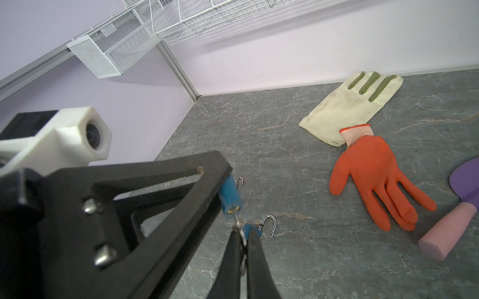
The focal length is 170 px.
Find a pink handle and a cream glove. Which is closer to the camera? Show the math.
Pink handle: at (439, 240), depth ≈ 22.1 cm
Cream glove: at (350, 106), depth ≈ 43.6 cm
Comparison: 22.1 < 43.6
Closer: pink handle
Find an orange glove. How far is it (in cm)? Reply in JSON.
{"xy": [366, 161], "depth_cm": 33.0}
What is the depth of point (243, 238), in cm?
8.5
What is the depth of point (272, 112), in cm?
56.1
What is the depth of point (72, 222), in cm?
6.3
